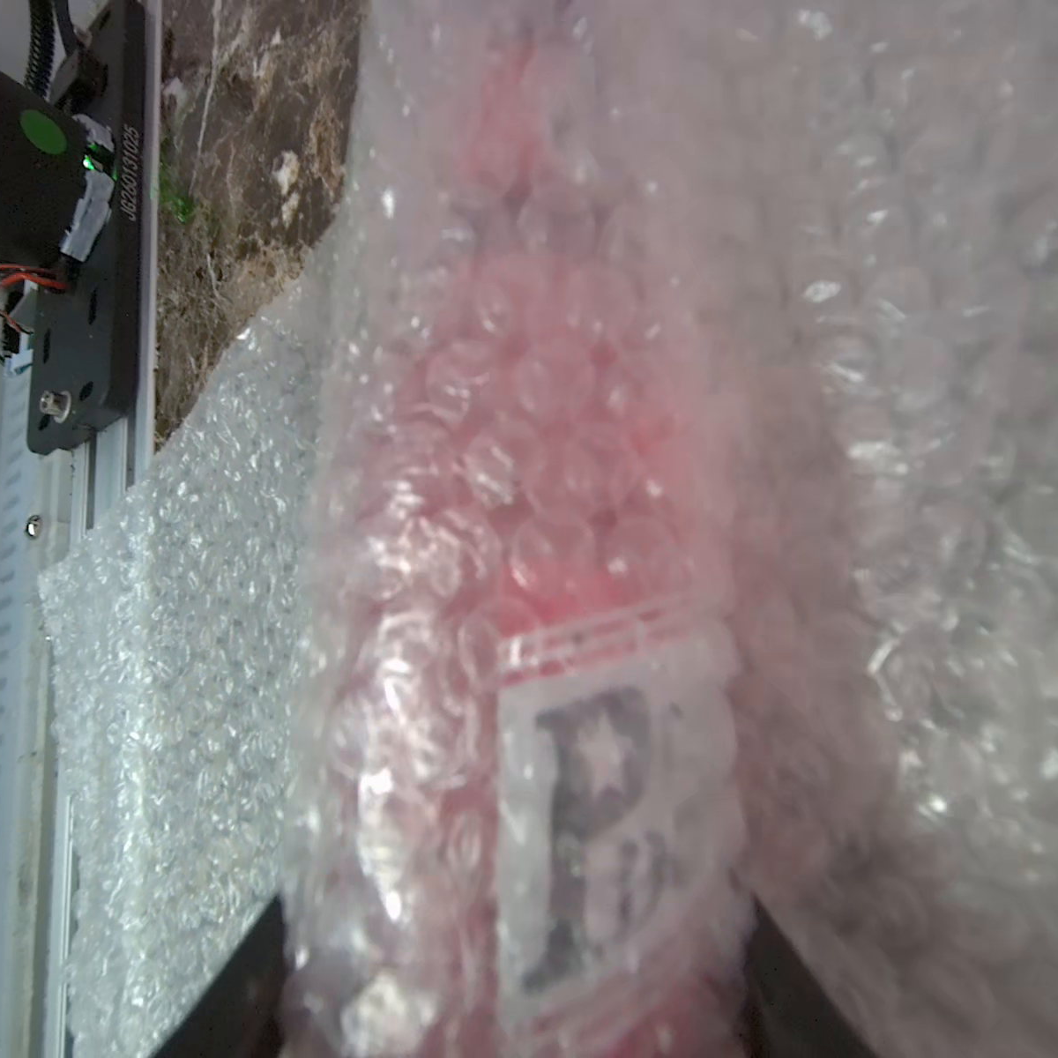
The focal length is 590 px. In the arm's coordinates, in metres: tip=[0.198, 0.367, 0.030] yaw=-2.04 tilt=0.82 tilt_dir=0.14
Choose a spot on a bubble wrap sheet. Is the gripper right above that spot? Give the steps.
Bubble wrap sheet: at (171, 600)
Going straight down, the gripper lands at: (570, 832)
Gap right in the picture ≈ -0.146 m
Gap up in the picture ≈ 0.046 m
Picture right, in the arm's axes = (cos(yaw), sin(yaw)) = (cos(-2.04), sin(-2.04)) = (-0.452, -0.892)
Picture up, in the arm's axes = (-sin(yaw), cos(yaw)) = (0.892, -0.452)
Move = gap right · picture right + gap up · picture up = -0.146 · (-0.452, -0.892) + 0.046 · (0.892, -0.452) = (0.107, 0.109) m
Target = tip + move = (0.198, 0.367) + (0.107, 0.109) = (0.305, 0.476) m
Distance to move = √(0.107² + 0.109²) = 0.153 m
Lined up (within 0.02 m)? 0.153 ≥ 0.02, so no
